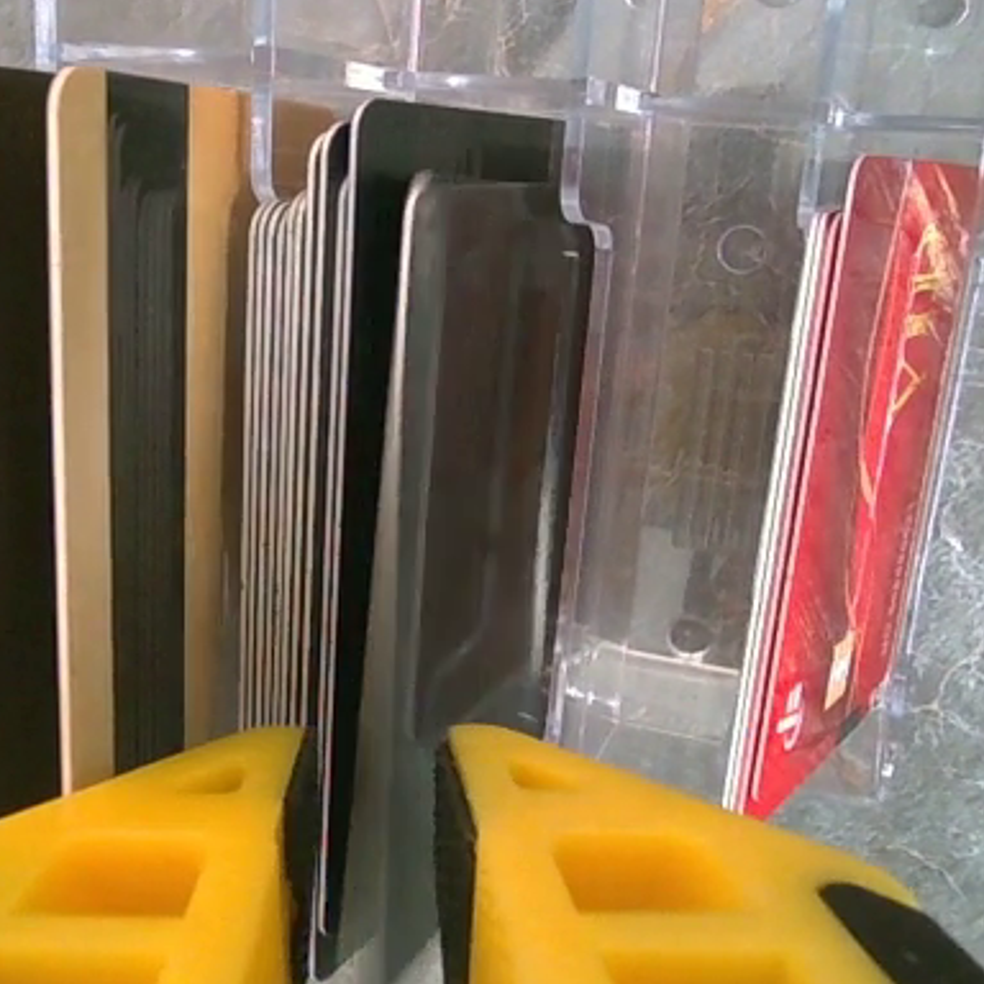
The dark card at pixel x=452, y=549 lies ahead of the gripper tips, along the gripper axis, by 0.013 meters.
